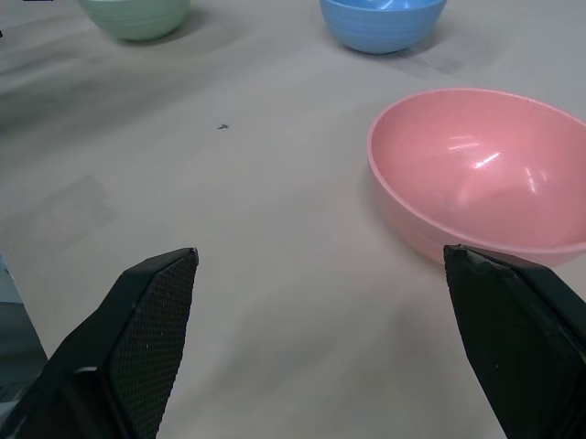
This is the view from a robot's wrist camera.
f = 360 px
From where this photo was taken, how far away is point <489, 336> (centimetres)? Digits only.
7.6
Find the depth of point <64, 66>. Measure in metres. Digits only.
0.391
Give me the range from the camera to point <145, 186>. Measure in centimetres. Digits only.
26.4
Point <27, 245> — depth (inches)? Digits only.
9.2
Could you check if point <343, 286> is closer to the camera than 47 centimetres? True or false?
true
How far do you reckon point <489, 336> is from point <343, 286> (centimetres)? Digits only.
12.3
